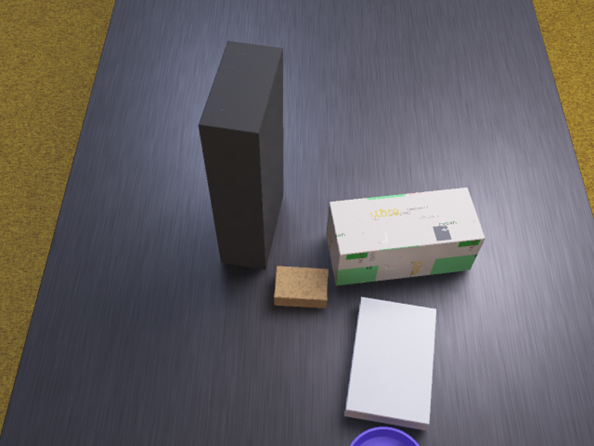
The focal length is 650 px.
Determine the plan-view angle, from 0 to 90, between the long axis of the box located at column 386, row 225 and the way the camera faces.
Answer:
81°
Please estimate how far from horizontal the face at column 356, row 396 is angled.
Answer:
0°
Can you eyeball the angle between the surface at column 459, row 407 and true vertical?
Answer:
90°
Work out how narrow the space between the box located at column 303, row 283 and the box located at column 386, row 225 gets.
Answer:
0.8 centimeters
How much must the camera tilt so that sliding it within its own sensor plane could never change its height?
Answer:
34°
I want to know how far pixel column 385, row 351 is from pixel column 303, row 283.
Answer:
11.8 centimeters
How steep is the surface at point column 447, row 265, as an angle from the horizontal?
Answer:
90°
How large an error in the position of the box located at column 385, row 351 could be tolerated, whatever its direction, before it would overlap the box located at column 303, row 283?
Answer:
3.7 centimeters
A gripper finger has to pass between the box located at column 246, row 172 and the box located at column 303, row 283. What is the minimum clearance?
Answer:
1.4 centimeters
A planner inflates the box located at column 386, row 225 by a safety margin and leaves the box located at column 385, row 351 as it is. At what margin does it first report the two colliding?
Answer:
2.8 centimeters
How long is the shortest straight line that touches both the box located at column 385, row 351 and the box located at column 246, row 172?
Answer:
11.7 centimeters
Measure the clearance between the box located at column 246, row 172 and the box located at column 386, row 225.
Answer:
6.2 centimeters
